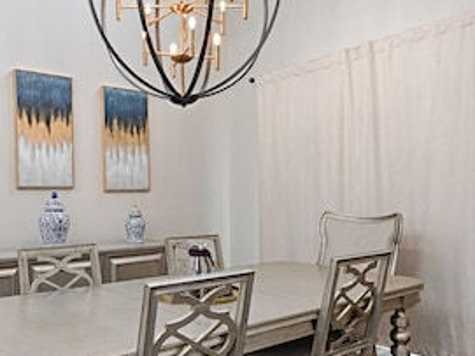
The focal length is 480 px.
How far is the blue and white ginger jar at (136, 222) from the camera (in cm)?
404.3
